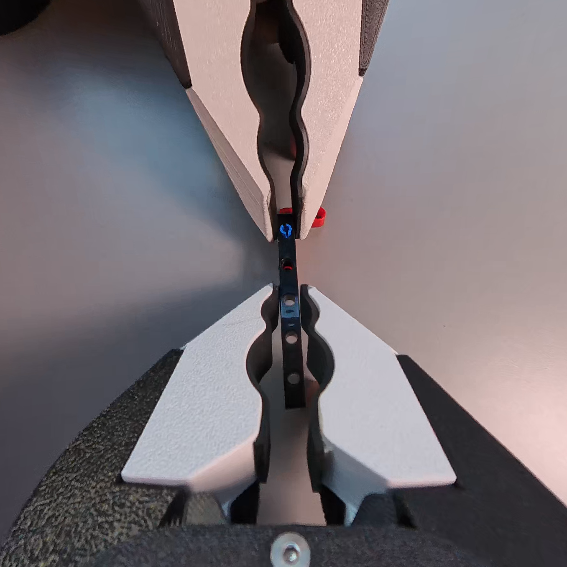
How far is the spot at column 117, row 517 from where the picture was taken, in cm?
approximately 5.4 centimeters
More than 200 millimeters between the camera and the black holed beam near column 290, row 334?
no
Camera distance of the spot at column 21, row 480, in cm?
approximately 14.5 centimeters
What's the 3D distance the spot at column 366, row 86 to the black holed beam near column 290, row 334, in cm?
approximately 14.9 centimeters
